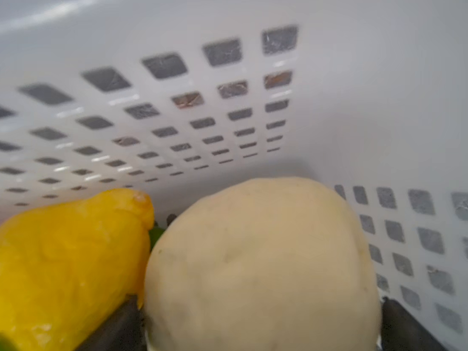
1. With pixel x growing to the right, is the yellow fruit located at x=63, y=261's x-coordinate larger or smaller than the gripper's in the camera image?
smaller
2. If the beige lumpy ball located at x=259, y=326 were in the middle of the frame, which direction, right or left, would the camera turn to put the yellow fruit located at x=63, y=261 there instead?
left
